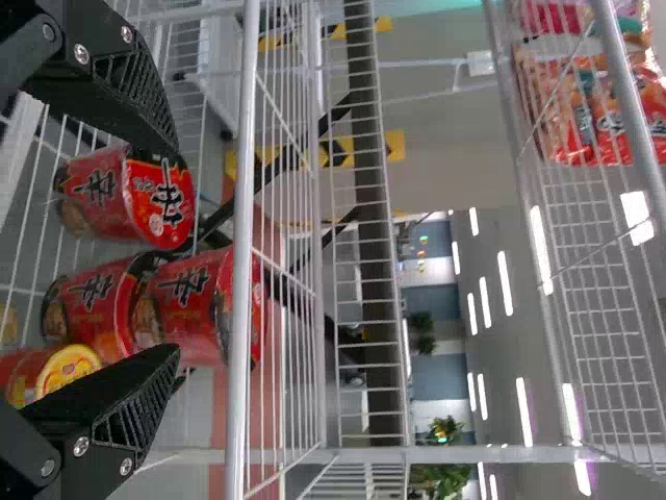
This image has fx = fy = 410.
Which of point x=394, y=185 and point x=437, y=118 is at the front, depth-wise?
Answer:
Looks like point x=437, y=118.
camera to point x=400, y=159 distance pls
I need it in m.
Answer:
Somewhere near 1.75 m.
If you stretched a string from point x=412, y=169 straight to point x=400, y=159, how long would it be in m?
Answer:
roughly 0.11 m
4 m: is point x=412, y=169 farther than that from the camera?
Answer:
No.
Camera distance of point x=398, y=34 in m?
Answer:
Roughly 1.84 m from the viewpoint.
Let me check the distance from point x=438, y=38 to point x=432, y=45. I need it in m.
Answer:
Just about 0.05 m.
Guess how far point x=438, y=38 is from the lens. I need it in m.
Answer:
The depth is 1.79 m.
